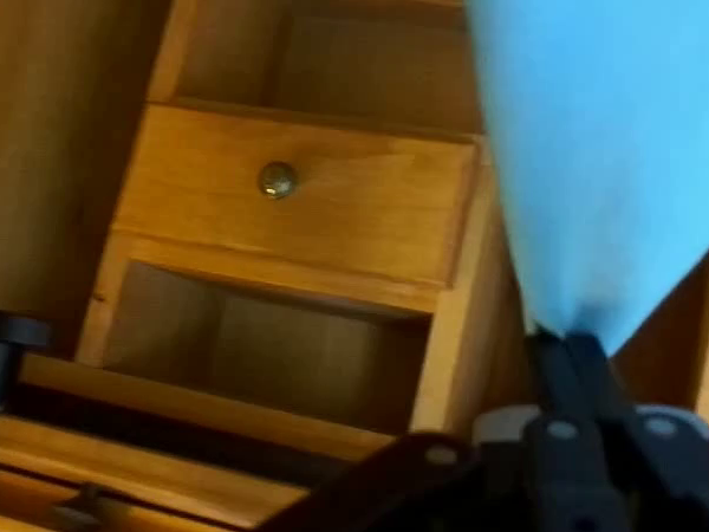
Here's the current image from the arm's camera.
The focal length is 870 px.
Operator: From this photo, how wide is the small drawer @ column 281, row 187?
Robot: The span of the small drawer @ column 281, row 187 from edge to edge is 79 mm.
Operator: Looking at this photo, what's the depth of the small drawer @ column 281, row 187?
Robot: The z-distance from the camera to the small drawer @ column 281, row 187 is 473 mm.
